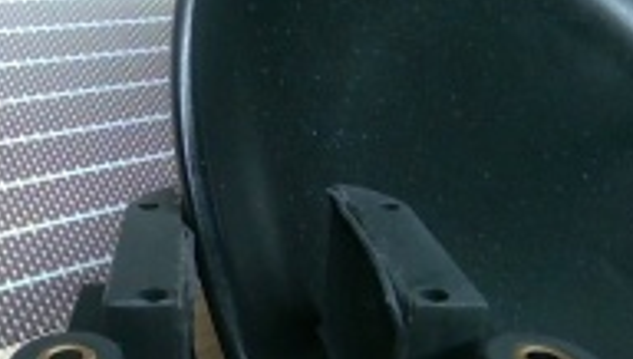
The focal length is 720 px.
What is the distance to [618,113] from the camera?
22.0 centimetres

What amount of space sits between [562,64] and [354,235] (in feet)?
0.47

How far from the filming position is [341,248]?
10.6cm

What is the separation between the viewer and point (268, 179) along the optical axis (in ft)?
0.46

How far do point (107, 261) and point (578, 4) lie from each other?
158 millimetres

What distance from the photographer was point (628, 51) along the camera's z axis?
0.23 meters

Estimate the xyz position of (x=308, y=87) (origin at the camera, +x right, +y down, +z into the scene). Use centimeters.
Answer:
(-0.3, -2.1, 16.8)

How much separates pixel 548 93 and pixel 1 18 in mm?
153

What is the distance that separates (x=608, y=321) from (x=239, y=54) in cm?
11.4

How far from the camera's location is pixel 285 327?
0.11 m

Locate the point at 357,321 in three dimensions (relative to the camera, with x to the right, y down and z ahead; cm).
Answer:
(0.5, 1.8, 9.3)

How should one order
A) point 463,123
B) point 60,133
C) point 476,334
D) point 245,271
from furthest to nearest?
point 463,123 → point 60,133 → point 245,271 → point 476,334

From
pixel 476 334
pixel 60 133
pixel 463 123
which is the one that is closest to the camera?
pixel 476 334

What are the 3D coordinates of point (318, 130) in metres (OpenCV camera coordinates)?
(0.000, -0.011, 0.165)

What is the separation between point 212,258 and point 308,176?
6.0cm

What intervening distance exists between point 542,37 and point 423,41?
4.2cm

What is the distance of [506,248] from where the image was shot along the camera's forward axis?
0.18 m

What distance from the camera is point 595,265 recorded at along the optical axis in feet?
0.65

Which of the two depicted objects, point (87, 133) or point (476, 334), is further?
point (87, 133)

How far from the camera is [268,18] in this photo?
0.543 ft

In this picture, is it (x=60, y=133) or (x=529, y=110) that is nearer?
(x=60, y=133)

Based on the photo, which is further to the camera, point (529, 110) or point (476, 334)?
point (529, 110)

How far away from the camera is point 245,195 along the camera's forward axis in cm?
12.9
